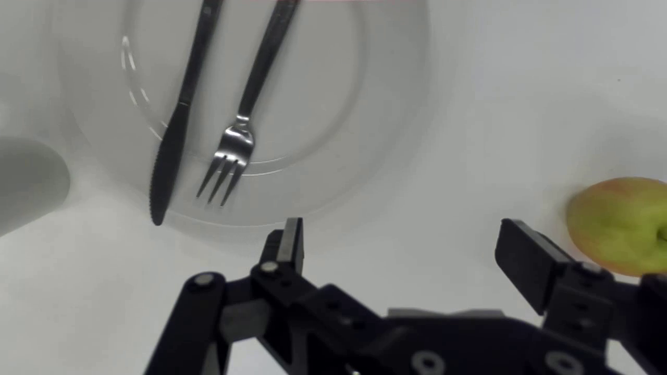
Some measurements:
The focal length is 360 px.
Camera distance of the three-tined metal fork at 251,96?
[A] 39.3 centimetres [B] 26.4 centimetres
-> B
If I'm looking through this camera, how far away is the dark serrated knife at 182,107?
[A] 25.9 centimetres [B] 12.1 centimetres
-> A
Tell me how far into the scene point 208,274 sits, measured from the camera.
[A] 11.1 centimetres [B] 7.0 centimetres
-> A
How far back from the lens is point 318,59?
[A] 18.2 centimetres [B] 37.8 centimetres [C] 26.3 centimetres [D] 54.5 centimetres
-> C
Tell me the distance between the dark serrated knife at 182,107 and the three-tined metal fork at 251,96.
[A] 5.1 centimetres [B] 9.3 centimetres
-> A
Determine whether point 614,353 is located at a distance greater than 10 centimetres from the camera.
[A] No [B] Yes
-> B
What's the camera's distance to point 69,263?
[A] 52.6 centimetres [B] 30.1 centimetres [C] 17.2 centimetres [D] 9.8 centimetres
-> B
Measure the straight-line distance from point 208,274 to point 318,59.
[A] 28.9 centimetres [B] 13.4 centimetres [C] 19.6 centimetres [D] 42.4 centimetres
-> C
